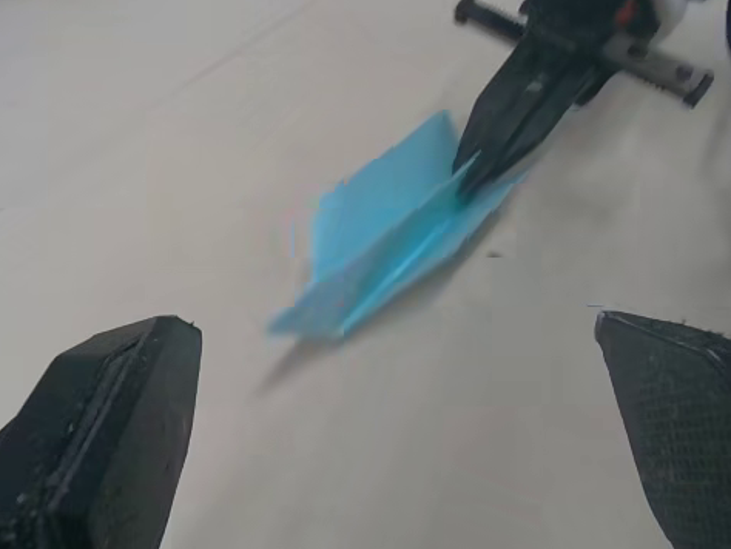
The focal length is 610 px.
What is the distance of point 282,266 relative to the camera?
0.26m

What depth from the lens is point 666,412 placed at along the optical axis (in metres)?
0.08

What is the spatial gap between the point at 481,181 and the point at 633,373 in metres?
0.18

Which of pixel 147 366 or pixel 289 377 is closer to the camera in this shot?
pixel 147 366

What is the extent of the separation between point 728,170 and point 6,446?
13.29 inches

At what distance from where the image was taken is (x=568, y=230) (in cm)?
27.9

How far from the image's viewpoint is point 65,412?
6.3 centimetres

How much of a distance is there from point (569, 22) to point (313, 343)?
0.532 ft

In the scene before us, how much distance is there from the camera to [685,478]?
0.253 feet

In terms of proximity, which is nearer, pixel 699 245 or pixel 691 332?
pixel 691 332

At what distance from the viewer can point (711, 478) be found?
72mm

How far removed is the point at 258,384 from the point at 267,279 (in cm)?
5.2

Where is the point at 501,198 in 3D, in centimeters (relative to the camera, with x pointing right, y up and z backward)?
(6.0, 3.3, -26.9)

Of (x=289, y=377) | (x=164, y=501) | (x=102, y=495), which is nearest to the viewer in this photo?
(x=102, y=495)

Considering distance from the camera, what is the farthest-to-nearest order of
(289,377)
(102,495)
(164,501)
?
(289,377) > (164,501) > (102,495)

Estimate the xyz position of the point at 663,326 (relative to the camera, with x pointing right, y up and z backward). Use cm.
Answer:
(4.3, -0.7, -8.8)

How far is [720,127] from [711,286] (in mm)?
116

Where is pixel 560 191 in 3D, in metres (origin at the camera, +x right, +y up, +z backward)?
(0.094, 0.040, -0.296)

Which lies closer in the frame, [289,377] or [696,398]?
[696,398]

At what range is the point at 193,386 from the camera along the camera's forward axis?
0.10 meters

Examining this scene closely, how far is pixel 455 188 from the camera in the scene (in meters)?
0.26

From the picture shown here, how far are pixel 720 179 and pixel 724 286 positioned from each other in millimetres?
71

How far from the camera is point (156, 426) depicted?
7.5 cm
